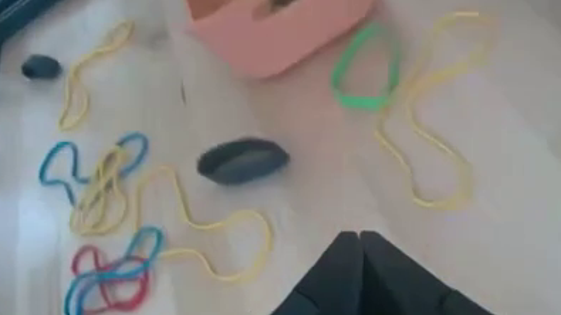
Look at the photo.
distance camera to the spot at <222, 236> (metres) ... 0.30
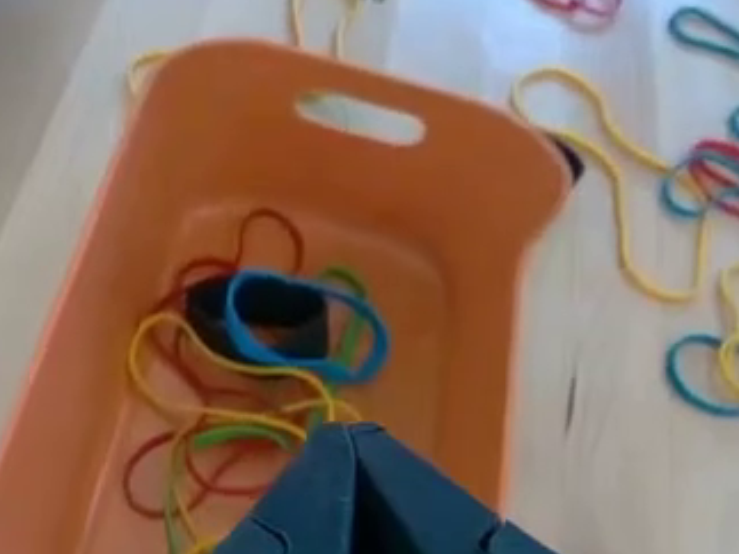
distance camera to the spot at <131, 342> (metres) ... 0.26
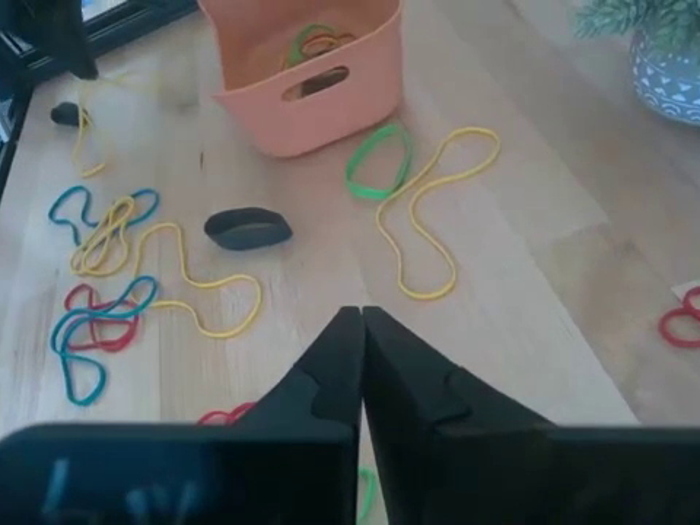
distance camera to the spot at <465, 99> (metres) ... 0.36
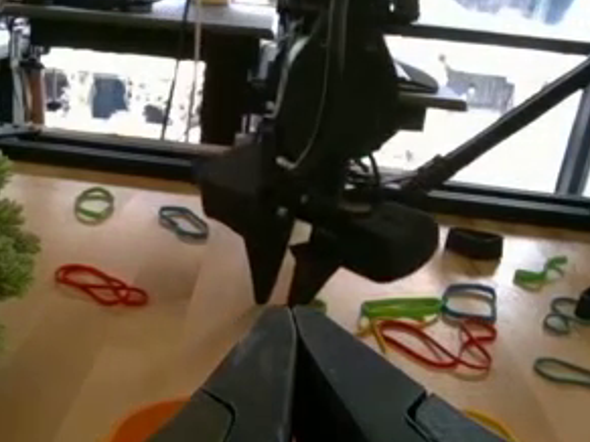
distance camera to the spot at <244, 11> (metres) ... 1.25
